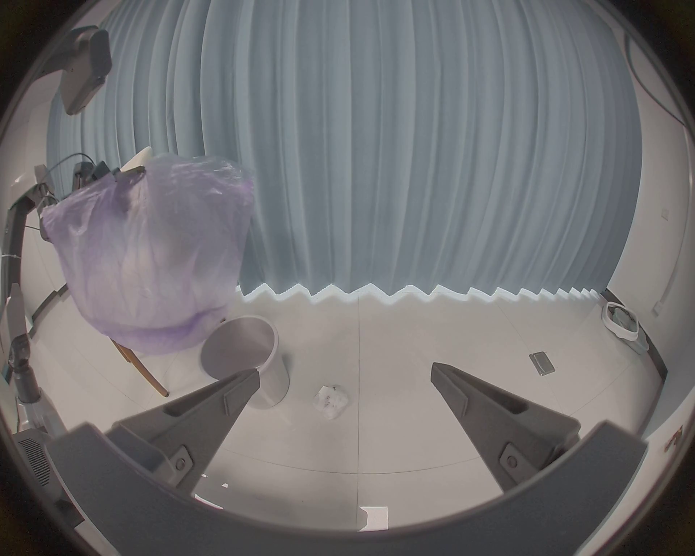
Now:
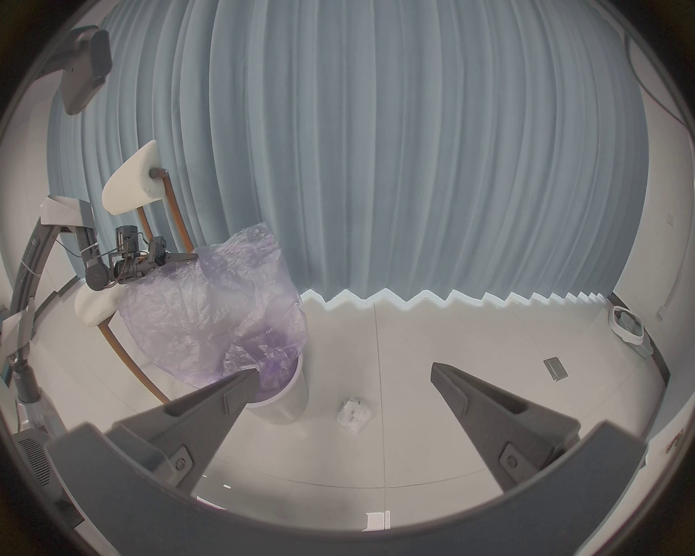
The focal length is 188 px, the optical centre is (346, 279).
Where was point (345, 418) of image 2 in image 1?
[320, 403]
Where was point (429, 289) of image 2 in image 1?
[413, 284]
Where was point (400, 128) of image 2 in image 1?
[378, 128]
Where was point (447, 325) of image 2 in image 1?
[429, 318]
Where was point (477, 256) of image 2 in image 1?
[460, 251]
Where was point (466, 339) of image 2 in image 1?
[448, 332]
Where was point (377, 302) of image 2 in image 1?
[361, 296]
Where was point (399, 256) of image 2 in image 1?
[381, 251]
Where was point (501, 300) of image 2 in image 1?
[488, 296]
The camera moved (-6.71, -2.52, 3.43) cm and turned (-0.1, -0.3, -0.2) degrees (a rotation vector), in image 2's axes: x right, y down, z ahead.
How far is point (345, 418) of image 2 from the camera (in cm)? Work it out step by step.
Same point in image 1: (320, 403)
Lens distortion: too large to triangulate
Depth ~ 42.9 cm
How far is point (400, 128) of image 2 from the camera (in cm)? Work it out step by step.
Same point in image 1: (378, 128)
Lens distortion: too large to triangulate
Depth ~ 51.8 cm
